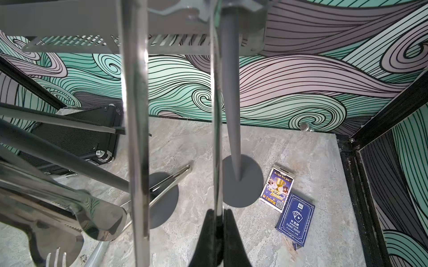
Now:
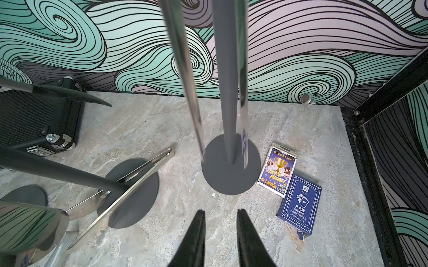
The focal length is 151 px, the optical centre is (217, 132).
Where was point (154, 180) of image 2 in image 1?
[174, 191]
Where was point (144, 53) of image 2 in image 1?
[171, 89]
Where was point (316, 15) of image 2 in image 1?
[305, 68]
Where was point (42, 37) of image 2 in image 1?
[98, 76]
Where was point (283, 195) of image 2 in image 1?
[281, 210]
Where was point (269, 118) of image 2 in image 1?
[272, 142]
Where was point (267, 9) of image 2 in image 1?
[266, 63]
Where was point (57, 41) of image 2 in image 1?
[108, 79]
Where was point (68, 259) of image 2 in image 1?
[107, 251]
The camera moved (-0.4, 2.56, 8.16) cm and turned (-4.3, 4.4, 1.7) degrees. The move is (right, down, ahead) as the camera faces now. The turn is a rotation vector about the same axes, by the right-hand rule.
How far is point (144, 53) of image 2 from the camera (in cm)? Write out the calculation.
Match in image 1: (171, 89)
Lens distortion: small, but non-square pixels can throw off triangulation
Estimated depth ≈ 38.8 cm
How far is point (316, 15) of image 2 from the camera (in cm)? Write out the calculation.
Match in image 1: (305, 68)
Lens distortion: small, but non-square pixels can throw off triangulation
Estimated depth ≈ 26.2 cm
